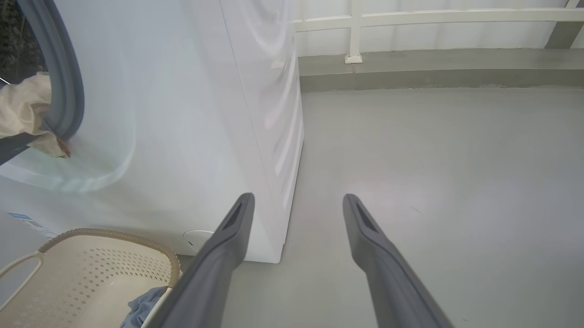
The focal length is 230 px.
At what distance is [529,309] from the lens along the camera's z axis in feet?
1.112

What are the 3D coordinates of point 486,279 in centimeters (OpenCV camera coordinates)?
(34.3, 17.6, 38.2)

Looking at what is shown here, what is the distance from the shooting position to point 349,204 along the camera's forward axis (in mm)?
97

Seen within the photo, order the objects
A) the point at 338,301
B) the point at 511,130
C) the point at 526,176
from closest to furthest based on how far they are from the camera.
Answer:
the point at 338,301, the point at 526,176, the point at 511,130

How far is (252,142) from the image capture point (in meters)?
0.274

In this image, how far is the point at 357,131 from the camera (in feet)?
2.474

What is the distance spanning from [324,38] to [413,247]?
100.2 cm

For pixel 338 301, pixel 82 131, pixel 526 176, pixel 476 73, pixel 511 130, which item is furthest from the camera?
pixel 476 73

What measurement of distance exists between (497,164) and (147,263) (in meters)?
0.847

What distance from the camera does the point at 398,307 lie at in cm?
6.0

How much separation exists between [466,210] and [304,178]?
1.266 ft

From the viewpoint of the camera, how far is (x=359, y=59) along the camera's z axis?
100.7cm

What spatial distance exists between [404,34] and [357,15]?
0.917ft

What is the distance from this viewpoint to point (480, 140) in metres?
0.651

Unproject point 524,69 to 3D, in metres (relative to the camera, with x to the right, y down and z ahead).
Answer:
(0.892, -0.429, 0.813)

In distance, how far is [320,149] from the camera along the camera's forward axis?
0.710 metres

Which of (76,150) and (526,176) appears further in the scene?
(526,176)

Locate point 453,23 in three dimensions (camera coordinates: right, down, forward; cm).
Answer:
(71.3, -69.6, 95.8)

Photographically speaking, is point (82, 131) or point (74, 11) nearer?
point (74, 11)

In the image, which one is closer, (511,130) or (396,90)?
(511,130)

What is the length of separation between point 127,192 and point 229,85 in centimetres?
23.0

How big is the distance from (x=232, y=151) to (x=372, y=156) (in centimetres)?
51.9

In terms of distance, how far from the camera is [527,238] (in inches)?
16.71
